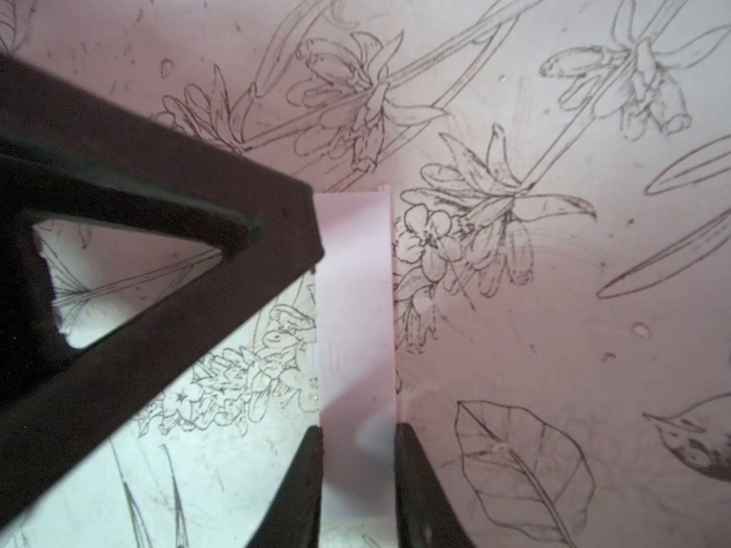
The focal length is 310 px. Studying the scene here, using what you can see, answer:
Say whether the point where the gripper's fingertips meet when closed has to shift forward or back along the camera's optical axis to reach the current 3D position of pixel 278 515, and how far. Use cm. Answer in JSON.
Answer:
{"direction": "back", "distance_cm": 3.2}

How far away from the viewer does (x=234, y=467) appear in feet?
0.359

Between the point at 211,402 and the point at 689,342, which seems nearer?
the point at 689,342

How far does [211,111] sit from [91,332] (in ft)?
0.304

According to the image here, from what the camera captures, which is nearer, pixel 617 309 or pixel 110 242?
pixel 617 309

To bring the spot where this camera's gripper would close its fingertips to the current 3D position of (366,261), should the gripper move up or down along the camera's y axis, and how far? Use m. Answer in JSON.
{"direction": "up", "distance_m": 0.053}

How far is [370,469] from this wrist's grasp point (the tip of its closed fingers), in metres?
0.011

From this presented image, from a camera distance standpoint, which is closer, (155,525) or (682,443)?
(682,443)

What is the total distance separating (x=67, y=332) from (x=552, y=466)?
17.9 centimetres

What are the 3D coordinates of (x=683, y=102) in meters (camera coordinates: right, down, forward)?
(0.086, -0.043, 0.085)

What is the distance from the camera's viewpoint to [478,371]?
9.5cm

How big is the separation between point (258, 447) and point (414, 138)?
0.110 meters

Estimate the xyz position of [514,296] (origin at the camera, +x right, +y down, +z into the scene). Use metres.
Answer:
(0.044, 0.006, 0.093)

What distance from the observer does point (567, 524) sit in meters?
0.092

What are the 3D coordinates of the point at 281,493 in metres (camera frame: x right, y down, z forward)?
(-0.019, 0.046, 0.069)

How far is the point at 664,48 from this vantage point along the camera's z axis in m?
0.085

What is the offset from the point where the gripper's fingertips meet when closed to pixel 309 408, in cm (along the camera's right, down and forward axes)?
(-1.7, -0.7, 0.8)

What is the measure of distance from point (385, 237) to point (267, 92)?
2.44 inches

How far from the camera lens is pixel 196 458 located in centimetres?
11.2

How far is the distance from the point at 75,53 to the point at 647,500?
9.43 inches

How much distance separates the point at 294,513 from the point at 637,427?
0.094 meters

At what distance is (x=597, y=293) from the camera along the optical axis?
0.089 metres

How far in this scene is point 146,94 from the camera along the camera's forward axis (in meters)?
0.112

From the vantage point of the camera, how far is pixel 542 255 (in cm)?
9.1

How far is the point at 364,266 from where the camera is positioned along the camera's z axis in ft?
0.324
